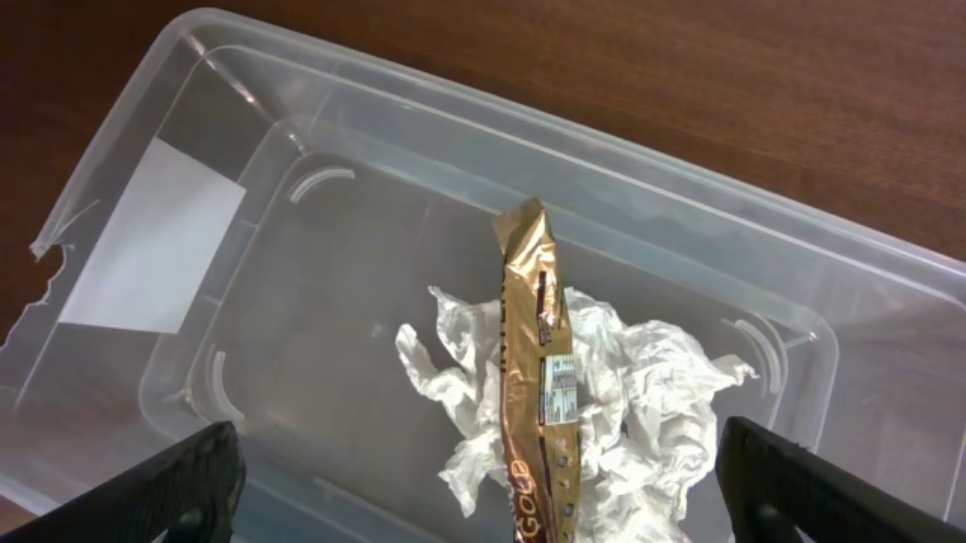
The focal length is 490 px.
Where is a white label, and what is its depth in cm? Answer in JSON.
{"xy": [139, 281], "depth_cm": 21.5}
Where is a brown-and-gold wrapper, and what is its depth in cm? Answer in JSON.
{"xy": [538, 377], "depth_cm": 21.0}
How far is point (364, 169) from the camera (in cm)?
27.9
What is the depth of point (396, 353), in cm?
25.9
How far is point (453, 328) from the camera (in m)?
0.243
